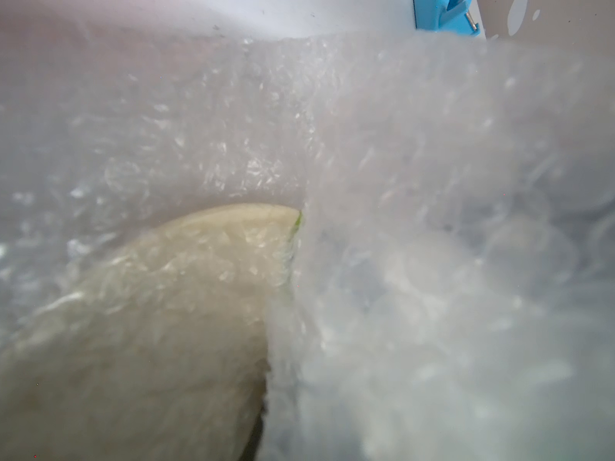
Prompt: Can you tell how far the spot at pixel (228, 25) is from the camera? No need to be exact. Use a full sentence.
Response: Relative to the camera, the spot at pixel (228, 25) sits at a depth of 10 cm.

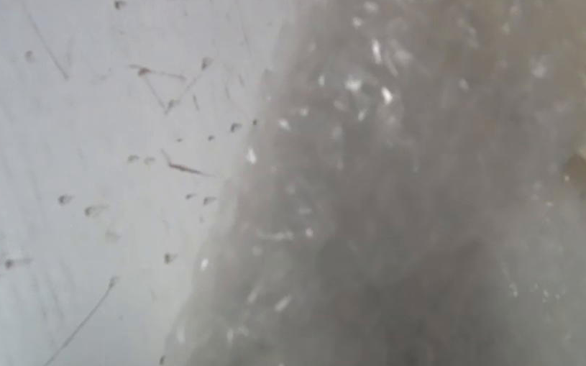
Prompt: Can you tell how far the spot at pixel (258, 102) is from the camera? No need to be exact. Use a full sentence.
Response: Relative to the camera, the spot at pixel (258, 102) sits at a depth of 10 cm.

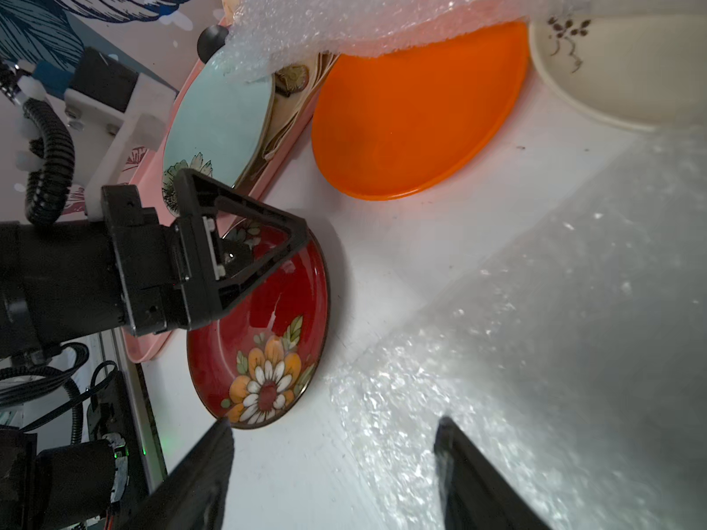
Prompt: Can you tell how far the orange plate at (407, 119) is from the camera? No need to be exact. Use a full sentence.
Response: Relative to the camera, the orange plate at (407, 119) sits at a depth of 21 cm.

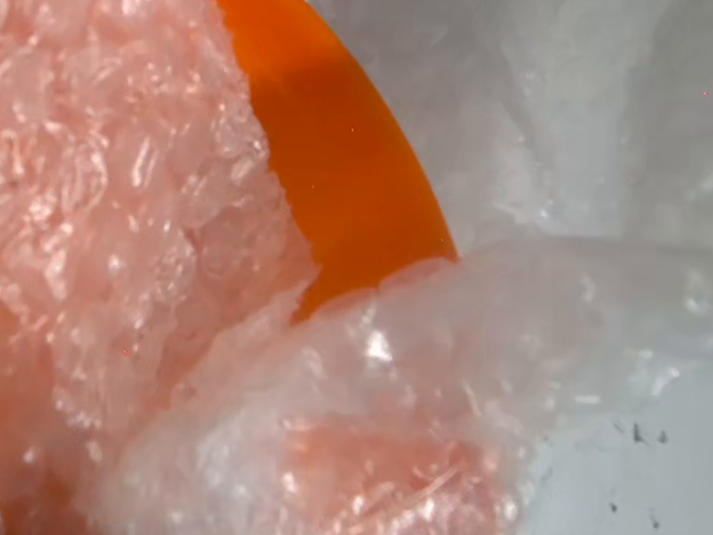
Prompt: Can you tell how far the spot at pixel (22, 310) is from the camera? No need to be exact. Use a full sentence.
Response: Relative to the camera, the spot at pixel (22, 310) sits at a depth of 9 cm.

